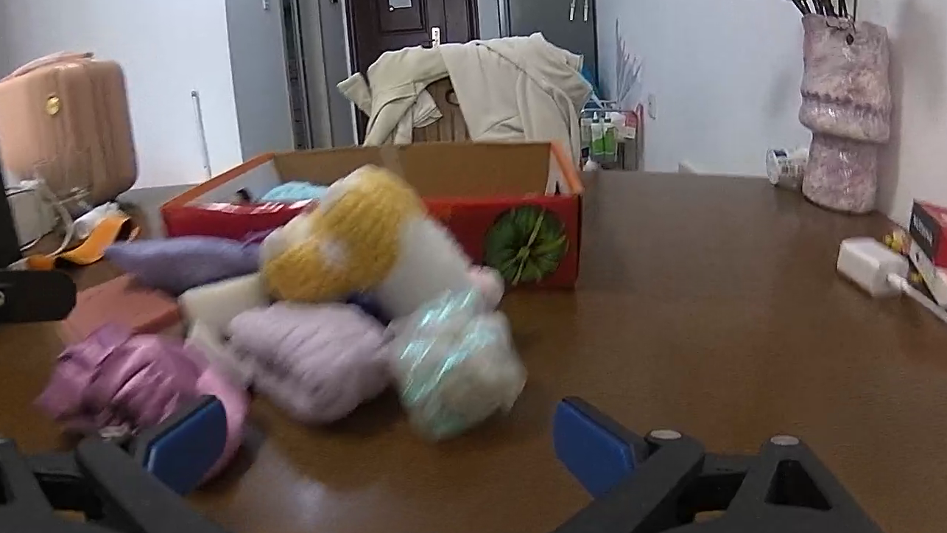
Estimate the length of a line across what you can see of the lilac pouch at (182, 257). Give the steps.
Real size ~ 3.6 cm
Edges: (181, 237), (185, 291)
Size in the image = sqrt((185 - 181)**2 + (291 - 237)**2) = 54 px
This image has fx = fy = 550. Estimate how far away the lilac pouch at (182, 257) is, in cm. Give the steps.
Distance = focal length * real size / size in the image = 550 * 3.6 / 54 = 36.7 cm
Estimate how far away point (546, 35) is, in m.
2.77
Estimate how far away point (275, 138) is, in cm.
332.1
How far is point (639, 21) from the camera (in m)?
1.74
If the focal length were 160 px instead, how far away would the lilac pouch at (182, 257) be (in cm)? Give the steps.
Distance = focal length * real size / size in the image = 160 * 3.6 / 54 = 10.7 cm
